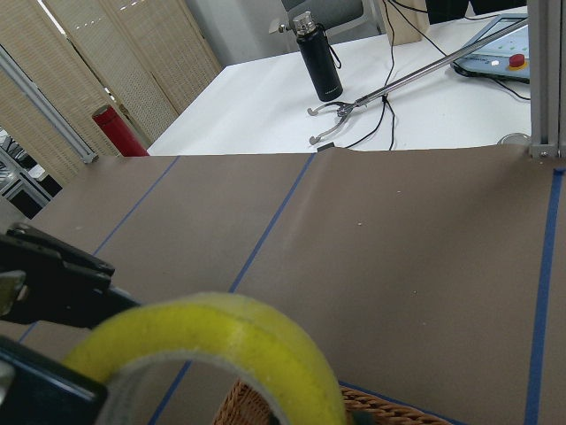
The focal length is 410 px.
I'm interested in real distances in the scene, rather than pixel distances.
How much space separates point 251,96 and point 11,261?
1165 millimetres

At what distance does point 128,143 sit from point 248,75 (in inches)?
21.22

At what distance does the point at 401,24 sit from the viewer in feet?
3.761

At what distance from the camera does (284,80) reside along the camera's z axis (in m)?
1.346

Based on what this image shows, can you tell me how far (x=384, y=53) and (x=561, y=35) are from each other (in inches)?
31.50

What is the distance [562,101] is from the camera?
0.485 metres

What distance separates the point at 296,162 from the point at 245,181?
0.112 metres

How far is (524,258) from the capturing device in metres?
0.466

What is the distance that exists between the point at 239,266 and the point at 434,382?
1.112 ft

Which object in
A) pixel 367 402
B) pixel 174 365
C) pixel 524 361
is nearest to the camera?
pixel 367 402

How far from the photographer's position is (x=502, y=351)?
408 millimetres

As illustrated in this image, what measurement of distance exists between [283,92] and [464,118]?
60.2 centimetres

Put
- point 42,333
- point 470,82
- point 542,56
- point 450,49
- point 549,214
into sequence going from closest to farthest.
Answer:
1. point 542,56
2. point 549,214
3. point 42,333
4. point 470,82
5. point 450,49

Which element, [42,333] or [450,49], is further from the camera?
[450,49]

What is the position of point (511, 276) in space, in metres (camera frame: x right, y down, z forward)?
(0.257, 0.074, 0.459)

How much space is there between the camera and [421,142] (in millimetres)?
845

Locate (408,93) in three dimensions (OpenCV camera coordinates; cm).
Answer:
(30.4, -28.6, 99.4)

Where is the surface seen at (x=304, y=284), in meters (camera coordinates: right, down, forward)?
(0.030, 0.103, 0.574)

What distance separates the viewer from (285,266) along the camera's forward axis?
614 mm

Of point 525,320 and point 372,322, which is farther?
point 372,322

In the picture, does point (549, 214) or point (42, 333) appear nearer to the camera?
point (549, 214)

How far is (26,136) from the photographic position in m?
1.589

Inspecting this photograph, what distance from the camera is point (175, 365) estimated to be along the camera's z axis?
0.567 meters
